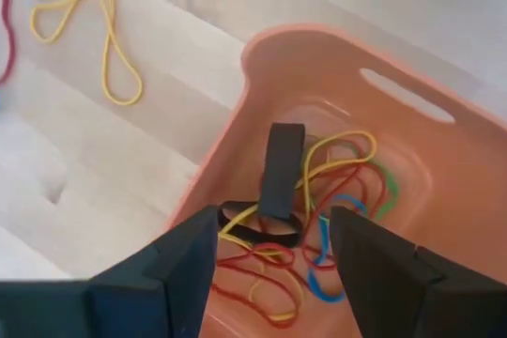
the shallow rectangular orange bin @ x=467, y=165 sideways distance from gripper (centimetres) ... 9.8 right
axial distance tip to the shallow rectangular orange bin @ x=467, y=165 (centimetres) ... 4.5
